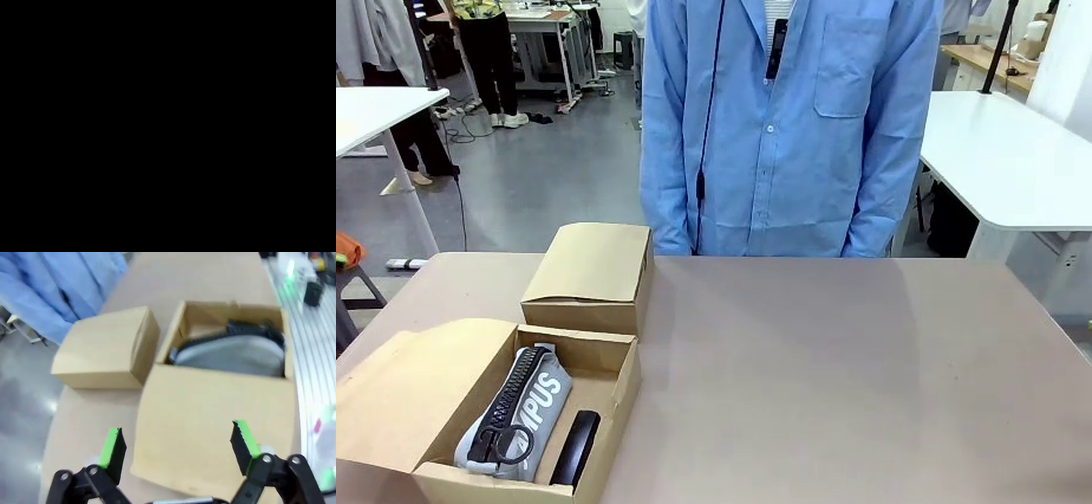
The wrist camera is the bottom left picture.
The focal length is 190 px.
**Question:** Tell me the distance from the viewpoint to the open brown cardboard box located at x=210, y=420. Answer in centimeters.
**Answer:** 27.3 cm

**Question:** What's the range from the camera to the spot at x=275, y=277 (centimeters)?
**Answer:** 69.0 cm

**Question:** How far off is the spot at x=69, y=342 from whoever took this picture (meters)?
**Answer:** 0.449 m

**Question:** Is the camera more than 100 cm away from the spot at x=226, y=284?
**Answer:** nope

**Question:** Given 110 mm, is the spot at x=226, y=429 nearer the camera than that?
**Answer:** nope

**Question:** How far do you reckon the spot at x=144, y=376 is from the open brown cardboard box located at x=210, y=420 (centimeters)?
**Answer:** 20.0 cm

